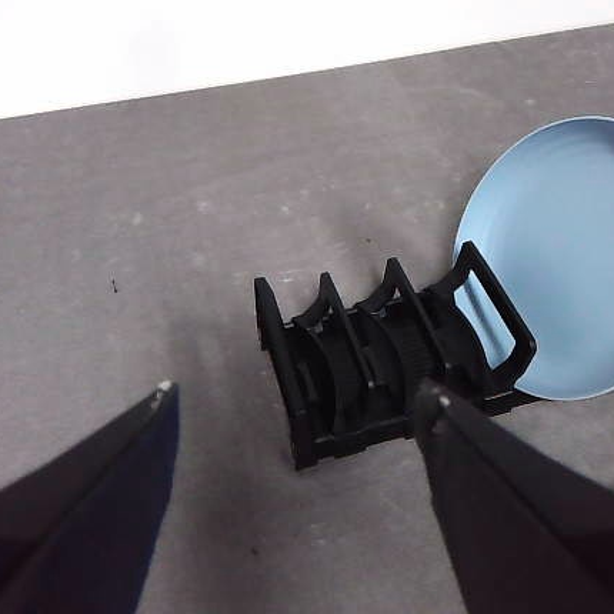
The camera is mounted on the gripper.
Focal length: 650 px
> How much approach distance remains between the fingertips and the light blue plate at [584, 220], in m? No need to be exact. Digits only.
0.34
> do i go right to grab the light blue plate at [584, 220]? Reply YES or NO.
YES.
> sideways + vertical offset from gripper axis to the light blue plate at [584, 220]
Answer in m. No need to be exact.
right by 0.21; down by 0.06
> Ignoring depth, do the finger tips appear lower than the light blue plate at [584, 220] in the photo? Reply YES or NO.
YES.
